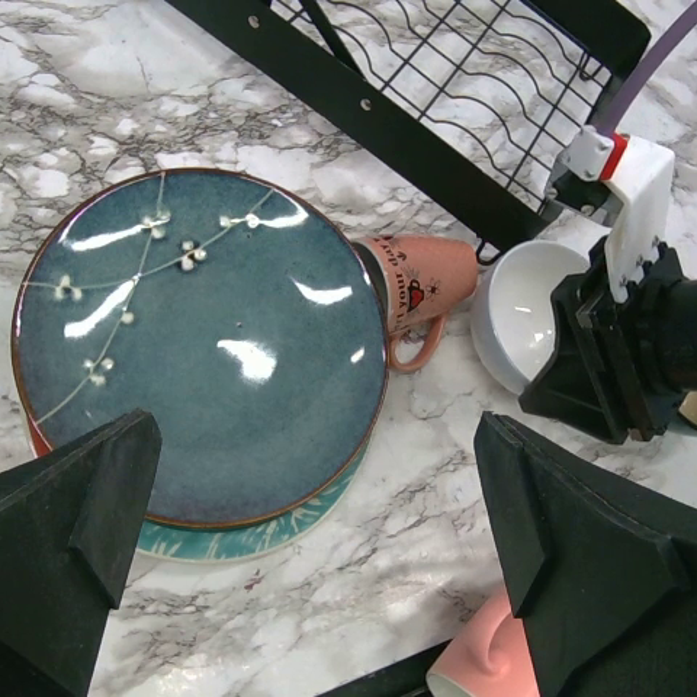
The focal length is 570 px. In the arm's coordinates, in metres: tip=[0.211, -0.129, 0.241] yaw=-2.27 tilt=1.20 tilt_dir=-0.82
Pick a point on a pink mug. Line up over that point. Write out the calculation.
Pink mug: pixel (487, 661)
Going straight down, the gripper lands at: (227, 486)
Gap right in the picture ≈ 0.147 m
Gap up in the picture ≈ -0.094 m
Picture right, in the arm's axes = (cos(yaw), sin(yaw)) = (cos(-2.27), sin(-2.27)) = (-0.644, -0.765)
Picture up, in the arm's axes = (-sin(yaw), cos(yaw)) = (0.765, -0.644)
Move = gap right * picture right + gap up * picture up = 0.147 * (-0.644, -0.765) + (-0.094) * (0.765, -0.644) = (-0.167, -0.052) m
Target = tip + move = (0.211, -0.129) + (-0.167, -0.052) = (0.044, -0.181) m
Distance to move = sqrt((-0.167)^2 + (-0.052)^2) = 0.175 m
Lined up to begin with (within 0.02 m)? 0.175 >= 0.02, so no
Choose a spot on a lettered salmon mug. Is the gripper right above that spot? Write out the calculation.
Lettered salmon mug: pixel (421, 275)
Going straight down, the gripper lands at: (227, 486)
Gap right in the picture ≈ 0.114 m
Gap up in the picture ≈ 0.136 m
Picture right, in the arm's axes = (cos(yaw), sin(yaw)) = (cos(-2.27), sin(-2.27)) = (-0.644, -0.765)
Picture up, in the arm's axes = (-sin(yaw), cos(yaw)) = (0.765, -0.644)
Move = gap right * picture right + gap up * picture up = 0.114 * (-0.644, -0.765) + 0.136 * (0.765, -0.644) = (0.031, -0.175) m
Target = tip + move = (0.211, -0.129) + (0.031, -0.175) = (0.242, -0.304) m
Distance to move = sqrt(0.031^2 + (-0.175)^2) = 0.178 m
Lined up (within 0.02 m)? 0.178 >= 0.02, so no
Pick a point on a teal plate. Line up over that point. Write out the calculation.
Teal plate: pixel (160, 540)
Going straight down, the gripper lands at: (227, 486)
Gap right in the picture ≈ -0.033 m
Gap up in the picture ≈ -0.029 m
Picture right, in the arm's axes = (cos(yaw), sin(yaw)) = (cos(-2.27), sin(-2.27)) = (-0.644, -0.765)
Picture up, in the arm's axes = (-sin(yaw), cos(yaw)) = (0.765, -0.644)
Move = gap right * picture right + gap up * picture up = -0.033 * (-0.644, -0.765) + (-0.029) * (0.765, -0.644) = (-0.001, 0.044) m
Target = tip + move = (0.211, -0.129) + (-0.001, 0.044) = (0.210, -0.085) m
Distance to move = sqrt((-0.001)^2 + 0.044^2) = 0.044 m
Lined up to begin with (within 0.02 m)? 0.044 >= 0.02, so no
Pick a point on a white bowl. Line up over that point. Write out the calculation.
White bowl: pixel (513, 312)
Going straight down, the gripper lands at: (227, 486)
Gap right in the picture ≈ 0.208 m
Gap up in the picture ≈ 0.135 m
Picture right, in the arm's axes = (cos(yaw), sin(yaw)) = (cos(-2.27), sin(-2.27)) = (-0.644, -0.765)
Picture up, in the arm's axes = (-sin(yaw), cos(yaw)) = (0.765, -0.644)
Move = gap right * picture right + gap up * picture up = 0.208 * (-0.644, -0.765) + 0.135 * (0.765, -0.644) = (-0.031, -0.246) m
Target = tip + move = (0.211, -0.129) + (-0.031, -0.246) = (0.180, -0.375) m
Distance to move = sqrt((-0.031)^2 + (-0.246)^2) = 0.248 m
Lined up to begin with (within 0.02 m)? 0.248 >= 0.02, so no
